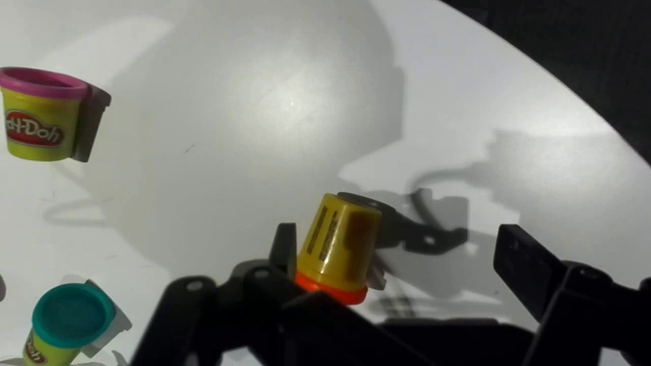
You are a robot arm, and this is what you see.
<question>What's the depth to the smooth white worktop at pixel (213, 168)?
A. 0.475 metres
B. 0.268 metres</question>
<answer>B</answer>
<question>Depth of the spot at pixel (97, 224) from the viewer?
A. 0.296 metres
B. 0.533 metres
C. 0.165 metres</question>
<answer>A</answer>
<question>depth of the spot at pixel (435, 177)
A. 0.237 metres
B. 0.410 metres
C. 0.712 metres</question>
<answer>A</answer>
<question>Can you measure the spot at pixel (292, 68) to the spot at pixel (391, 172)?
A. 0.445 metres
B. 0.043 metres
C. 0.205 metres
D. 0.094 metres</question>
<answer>D</answer>
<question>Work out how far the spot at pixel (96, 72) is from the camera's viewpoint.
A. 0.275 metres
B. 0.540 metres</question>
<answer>A</answer>
